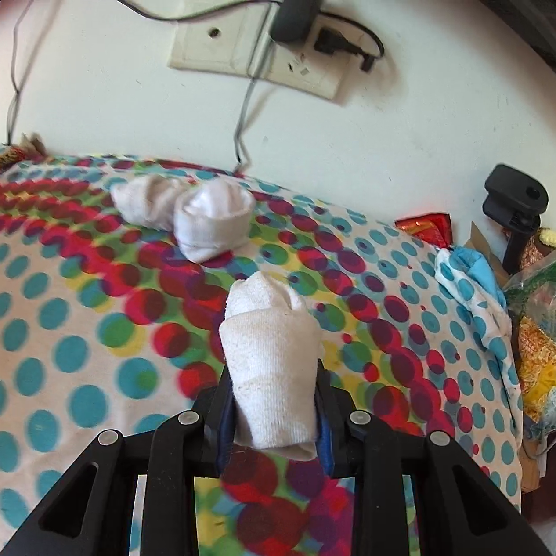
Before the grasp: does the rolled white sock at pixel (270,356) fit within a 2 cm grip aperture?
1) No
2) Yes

1

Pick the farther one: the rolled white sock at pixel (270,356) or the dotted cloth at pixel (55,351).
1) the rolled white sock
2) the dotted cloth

2

